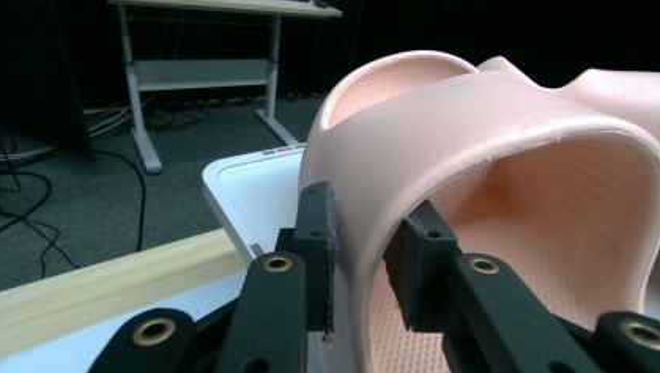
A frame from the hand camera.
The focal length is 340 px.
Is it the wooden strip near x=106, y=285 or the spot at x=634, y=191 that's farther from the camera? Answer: That's the wooden strip near x=106, y=285.
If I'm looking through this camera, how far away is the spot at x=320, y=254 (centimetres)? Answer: Maybe 7.5 cm.
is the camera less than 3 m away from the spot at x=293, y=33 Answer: Yep.
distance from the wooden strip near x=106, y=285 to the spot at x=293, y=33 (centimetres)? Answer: Roughly 214.9 cm in a straight line.
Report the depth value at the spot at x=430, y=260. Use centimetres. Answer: Looks like 7.3 cm.
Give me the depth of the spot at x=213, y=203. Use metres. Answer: I'd say 0.204 m.
